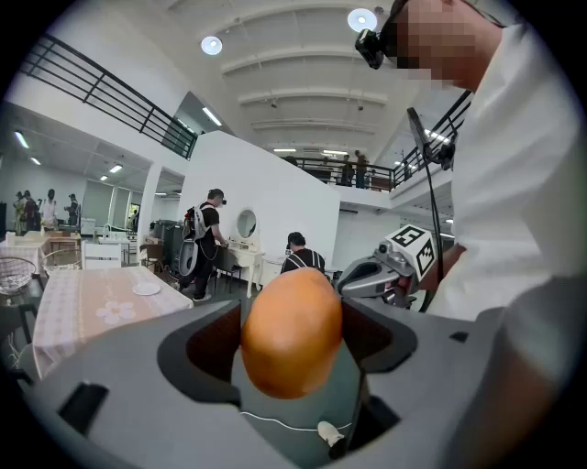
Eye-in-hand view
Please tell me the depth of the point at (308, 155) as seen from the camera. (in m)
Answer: roughly 6.52 metres
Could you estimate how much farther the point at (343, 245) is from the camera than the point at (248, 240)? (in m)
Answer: roughly 2.06 metres
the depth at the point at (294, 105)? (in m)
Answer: roughly 4.23 metres
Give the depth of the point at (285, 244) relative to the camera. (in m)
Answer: roughly 2.56 metres
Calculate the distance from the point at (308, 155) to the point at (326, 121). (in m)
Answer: roughly 1.92 metres
